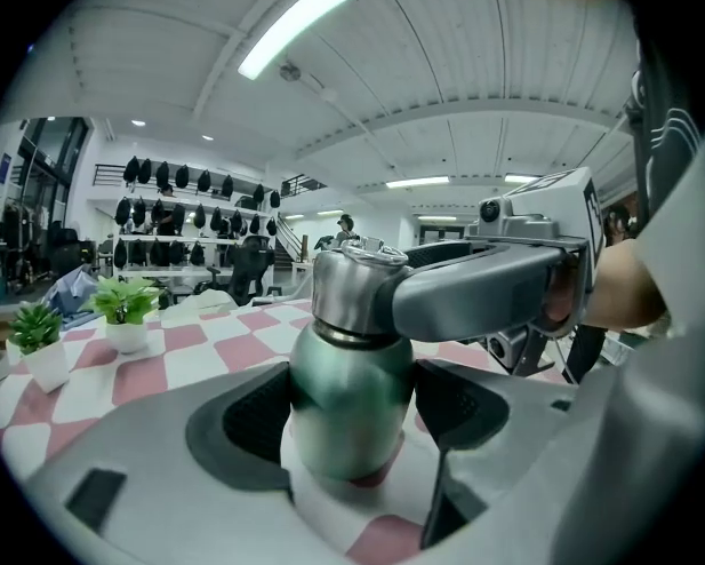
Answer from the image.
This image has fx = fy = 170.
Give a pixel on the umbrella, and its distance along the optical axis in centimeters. not in the image
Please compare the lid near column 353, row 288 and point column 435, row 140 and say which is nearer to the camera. the lid near column 353, row 288
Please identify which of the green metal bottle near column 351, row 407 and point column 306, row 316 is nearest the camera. the green metal bottle near column 351, row 407
